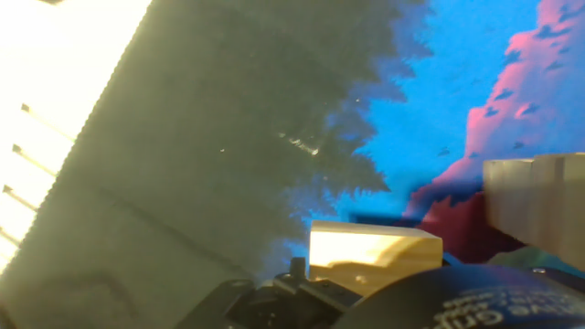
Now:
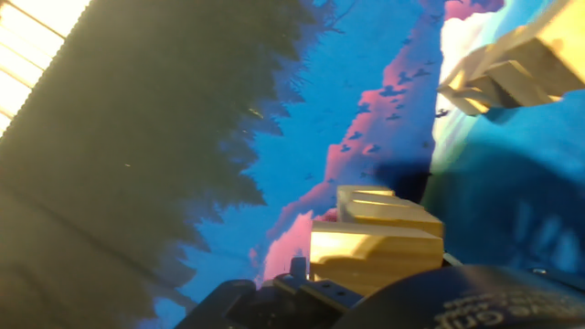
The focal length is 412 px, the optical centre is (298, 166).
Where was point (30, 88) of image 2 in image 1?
[109, 69]
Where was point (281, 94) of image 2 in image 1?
[401, 50]
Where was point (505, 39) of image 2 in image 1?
out of view
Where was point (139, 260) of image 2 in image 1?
[238, 264]
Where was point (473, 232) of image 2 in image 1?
out of view
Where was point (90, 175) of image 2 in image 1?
[178, 166]
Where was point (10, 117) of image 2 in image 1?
[89, 104]
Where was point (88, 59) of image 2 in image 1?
[171, 31]
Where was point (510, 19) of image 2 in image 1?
out of view
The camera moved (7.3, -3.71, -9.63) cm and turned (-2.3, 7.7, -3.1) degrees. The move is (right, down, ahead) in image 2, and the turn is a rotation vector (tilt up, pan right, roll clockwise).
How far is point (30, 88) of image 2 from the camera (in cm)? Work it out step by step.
Match in image 1: (109, 69)
Lens distortion: small
Corrected for the turn = (109, 69) rotated by (2.3, -7.7, 3.1) degrees = (41, 31)
Parallax in y = 31 - 88 = -57 px
Pixels from centre = 31 - 166 = -135 px
Depth = (focal length * move down - pixels from centre * move ahead) / parallax = (412 * (-3.71) - (-135) * (-9.63)) / (-57) = (-1528.52 - 1300.05) / (-57) = -2828.57 / (-57) = 49.6 cm
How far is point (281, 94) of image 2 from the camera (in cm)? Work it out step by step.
Match in image 1: (401, 50)
Lens distortion: small
Corrected for the turn = (401, 50) rotated by (2.3, -7.7, 3.1) degrees = (351, 39)
Parallax in x = 351 - 281 = 70 px
Pixels from centre = 351 - 298 = 53 px
Depth = (focal length * move right - pixels from centre * move ahead) / parallax = (412 * 7.3 - 53 * (-9.63)) / 70 = (3007.6 - (-510.39)) / 70 = 3517.99 / 70 = 50.3 cm
